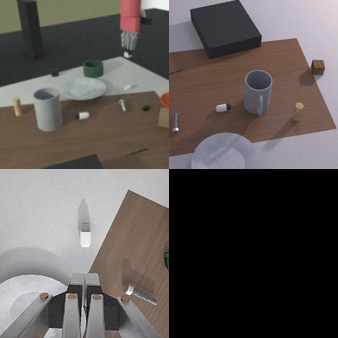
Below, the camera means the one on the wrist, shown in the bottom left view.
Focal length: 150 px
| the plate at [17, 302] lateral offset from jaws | 125 millimetres to the left. |
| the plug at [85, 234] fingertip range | 124 millimetres. |
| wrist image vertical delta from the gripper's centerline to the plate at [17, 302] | 108 millimetres down. |
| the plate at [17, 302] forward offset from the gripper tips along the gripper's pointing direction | 137 millimetres. |
